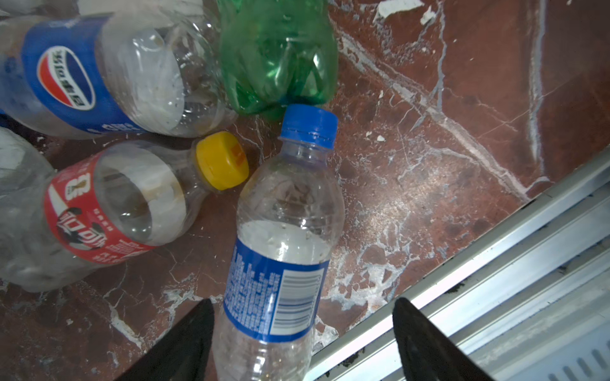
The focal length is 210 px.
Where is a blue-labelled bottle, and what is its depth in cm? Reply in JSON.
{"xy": [291, 209], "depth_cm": 10.2}
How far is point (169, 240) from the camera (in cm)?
12.9
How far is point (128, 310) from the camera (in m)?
0.183
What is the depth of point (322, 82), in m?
0.101
